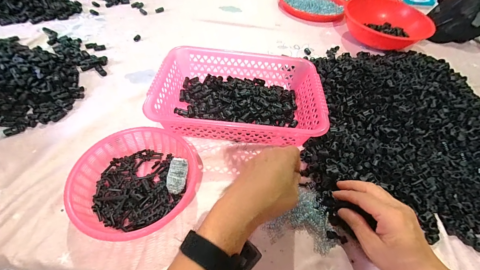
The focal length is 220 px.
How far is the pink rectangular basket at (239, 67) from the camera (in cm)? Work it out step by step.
Edge pixels: (147, 94), (329, 112)
Physical size ≈ 36.3 cm
Apparent size = sqrt((329 - 147)^2 + (112 - 94)^2) = 183 px
Depth = focal length * physical size / apparent size = 220 * 36.3 / 183 = 43.6 cm
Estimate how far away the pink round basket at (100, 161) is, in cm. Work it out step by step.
Edge pixels: (65, 184), (200, 184)
Physical size ≈ 20.1 cm
Apparent size = 200 - 65 = 135 px
Depth = focal length * physical size / apparent size = 220 * 20.1 / 135 = 32.8 cm
